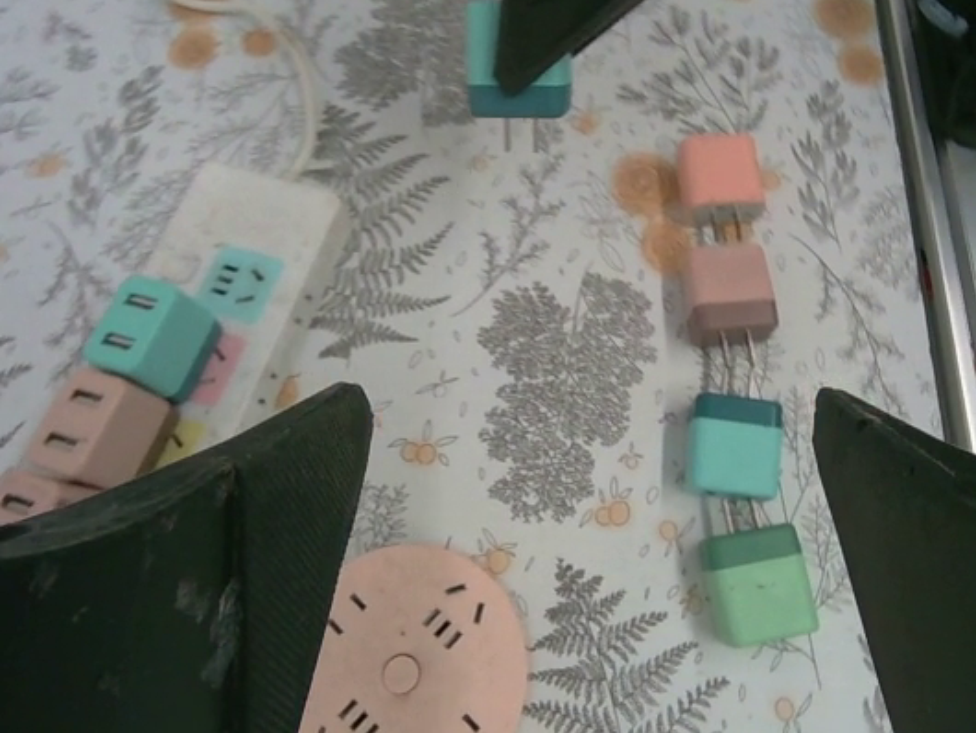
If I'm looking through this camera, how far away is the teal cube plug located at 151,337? 28.7 centimeters
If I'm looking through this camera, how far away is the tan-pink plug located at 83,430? 27.3 centimeters
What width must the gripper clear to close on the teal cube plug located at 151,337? 4.6 centimeters
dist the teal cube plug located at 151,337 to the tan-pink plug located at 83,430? 4.2 centimeters
